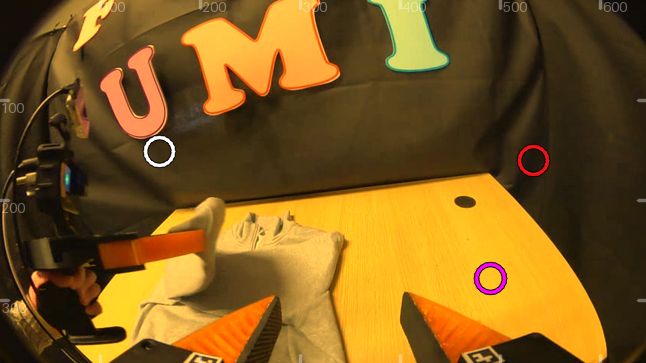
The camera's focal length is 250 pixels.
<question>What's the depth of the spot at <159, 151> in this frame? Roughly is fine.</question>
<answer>~25 inches</answer>
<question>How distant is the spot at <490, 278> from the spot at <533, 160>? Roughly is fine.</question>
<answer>~22 inches</answer>
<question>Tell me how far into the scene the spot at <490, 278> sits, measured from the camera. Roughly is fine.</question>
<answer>~12 inches</answer>
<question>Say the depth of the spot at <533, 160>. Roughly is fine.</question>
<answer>~23 inches</answer>
